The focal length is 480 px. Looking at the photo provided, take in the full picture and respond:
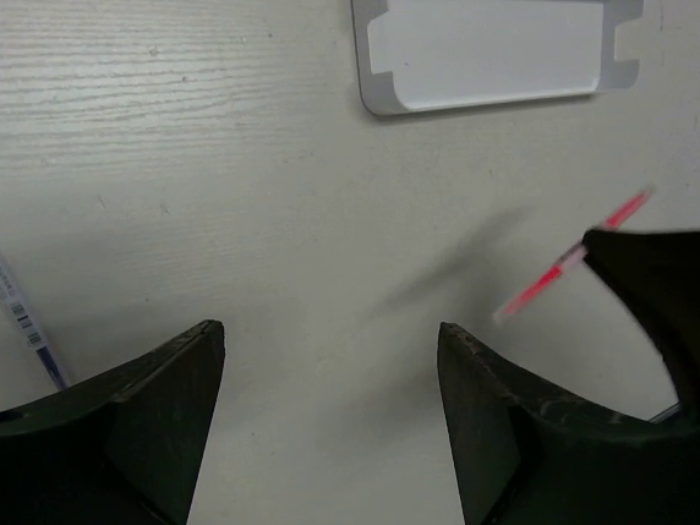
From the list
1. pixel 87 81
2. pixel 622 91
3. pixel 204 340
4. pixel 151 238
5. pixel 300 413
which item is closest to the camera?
pixel 204 340

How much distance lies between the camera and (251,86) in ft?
0.928

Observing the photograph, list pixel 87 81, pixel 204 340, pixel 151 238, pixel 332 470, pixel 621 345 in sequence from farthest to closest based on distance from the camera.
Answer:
pixel 621 345, pixel 332 470, pixel 151 238, pixel 87 81, pixel 204 340

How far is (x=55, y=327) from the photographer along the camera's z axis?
0.249m

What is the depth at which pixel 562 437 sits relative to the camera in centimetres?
6.3

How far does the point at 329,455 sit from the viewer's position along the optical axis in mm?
358

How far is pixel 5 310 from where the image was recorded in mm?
236

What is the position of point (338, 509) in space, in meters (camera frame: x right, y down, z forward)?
(-0.009, 0.195, 0.370)

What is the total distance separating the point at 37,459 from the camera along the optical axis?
2.36 inches

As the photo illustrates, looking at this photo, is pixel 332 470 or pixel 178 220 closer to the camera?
pixel 178 220

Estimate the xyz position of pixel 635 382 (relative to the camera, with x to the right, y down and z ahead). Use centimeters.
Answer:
(34.9, 14.7, 58.0)

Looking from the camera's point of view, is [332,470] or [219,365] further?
[332,470]

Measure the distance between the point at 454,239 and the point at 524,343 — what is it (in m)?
0.143

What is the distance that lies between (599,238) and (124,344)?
284 mm

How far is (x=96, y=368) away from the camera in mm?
263

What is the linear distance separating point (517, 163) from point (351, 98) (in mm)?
168

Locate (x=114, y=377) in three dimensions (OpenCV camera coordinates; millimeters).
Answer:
(-48, 23, 96)

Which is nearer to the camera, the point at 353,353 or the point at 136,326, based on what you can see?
the point at 136,326

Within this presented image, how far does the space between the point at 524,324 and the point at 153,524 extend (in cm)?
40.9

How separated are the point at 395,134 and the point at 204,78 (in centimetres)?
13.4

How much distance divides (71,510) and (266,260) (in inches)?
9.50

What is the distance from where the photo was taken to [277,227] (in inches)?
12.03

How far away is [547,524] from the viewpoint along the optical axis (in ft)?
0.220
